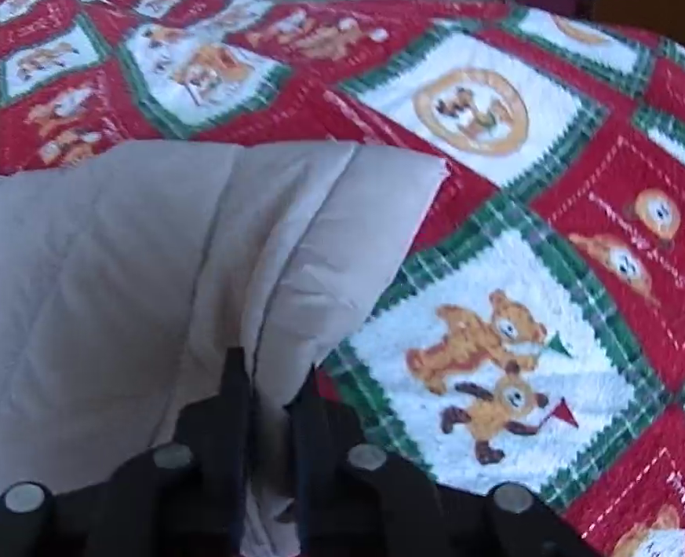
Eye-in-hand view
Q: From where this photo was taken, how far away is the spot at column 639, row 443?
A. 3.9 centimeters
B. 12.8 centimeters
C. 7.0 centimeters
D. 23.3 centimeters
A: B. 12.8 centimeters
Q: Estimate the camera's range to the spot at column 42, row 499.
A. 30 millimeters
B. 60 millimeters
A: B. 60 millimeters
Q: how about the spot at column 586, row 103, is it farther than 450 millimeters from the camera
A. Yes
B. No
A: B. No
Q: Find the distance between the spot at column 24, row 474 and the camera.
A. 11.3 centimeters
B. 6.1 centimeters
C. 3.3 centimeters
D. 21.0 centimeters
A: A. 11.3 centimeters
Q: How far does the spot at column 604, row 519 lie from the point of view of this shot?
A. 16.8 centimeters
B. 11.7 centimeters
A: B. 11.7 centimeters
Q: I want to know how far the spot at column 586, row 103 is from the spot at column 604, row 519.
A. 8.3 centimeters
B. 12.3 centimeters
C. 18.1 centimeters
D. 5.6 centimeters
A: C. 18.1 centimeters
